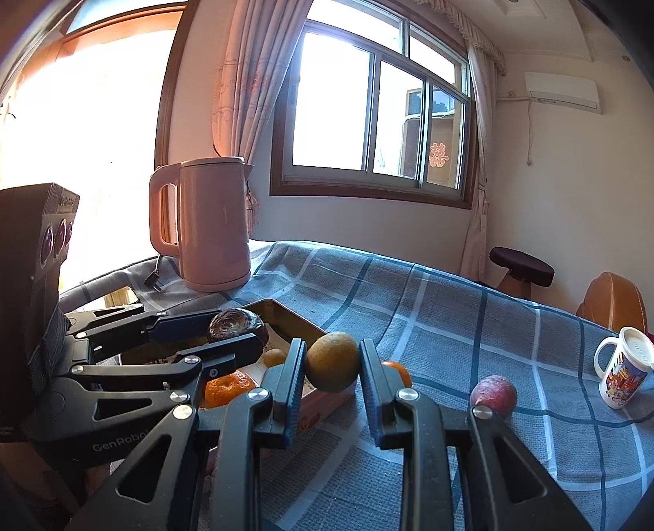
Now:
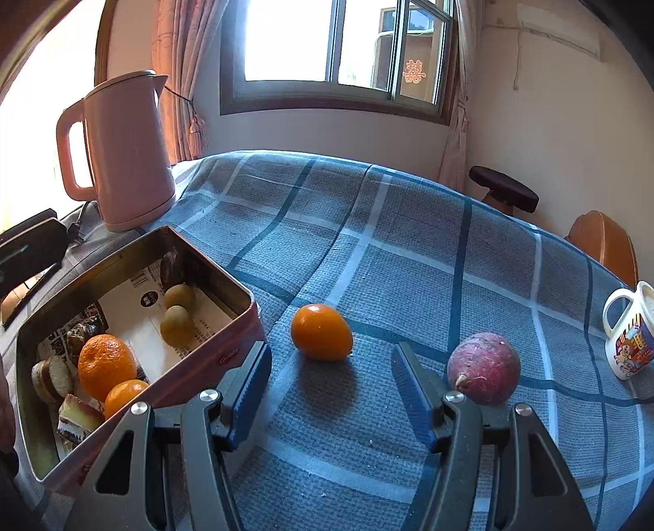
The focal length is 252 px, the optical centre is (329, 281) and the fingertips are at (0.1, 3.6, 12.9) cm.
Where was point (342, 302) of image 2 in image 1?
[400, 362]
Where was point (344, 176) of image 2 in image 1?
[395, 273]
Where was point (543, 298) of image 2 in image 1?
[542, 357]
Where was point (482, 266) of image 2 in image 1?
[494, 338]
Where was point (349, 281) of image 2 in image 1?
[403, 350]
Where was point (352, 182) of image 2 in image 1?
[401, 278]
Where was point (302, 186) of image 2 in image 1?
[363, 280]
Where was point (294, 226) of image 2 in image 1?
[359, 310]
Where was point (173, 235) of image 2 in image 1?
[277, 306]
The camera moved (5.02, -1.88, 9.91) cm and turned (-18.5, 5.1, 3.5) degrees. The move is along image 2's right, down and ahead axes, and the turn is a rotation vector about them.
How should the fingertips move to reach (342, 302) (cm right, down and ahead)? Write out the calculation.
Match in image 1: (400, 362)
Lens distortion: too large to triangulate
Estimated depth ≈ 20.6 cm
Right of the camera = (x − centre x) × depth / focal length = (342 − 329) × 20.6 / 252 = 1.1 cm
Down from the camera = (y − centre y) × depth / focal length = (302 − 281) × 20.6 / 252 = 1.7 cm
From the fingertips = (right, down, depth) − fingertips = (1.1, 1.7, 20.6) − (0.1, 3.6, 12.9) = (1.0, -1.9, 7.7) cm
Between the fingers? no
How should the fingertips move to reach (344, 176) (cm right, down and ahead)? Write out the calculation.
Match in image 1: (395, 273)
Lens distortion: small
Corrected for the turn = (395, 273) rotated by (18.5, -5.1, -3.5) degrees = (372, 185)
Parallax in x = 372 − 344 = 28 px
Pixels from centre = 372 − 329 = 43 px
Depth = (focal length × move right − pixels from centre × move ahead) / parallax = (252 × 5.02 − 43 × 9.91) / 28 = (1265.04 − 426.13) / 28 = 838.91 / 28 = 30.0 cm
Right of the camera ≈ 1.9 cm
Down from the camera ≈ -13.4 cm
From the fingertips = (right, down, depth) − fingertips = (1.9, -13.4, 30.0) − (0.1, 3.6, 12.9) = (1.8, -17.0, 17.1) cm
Between the fingers? no
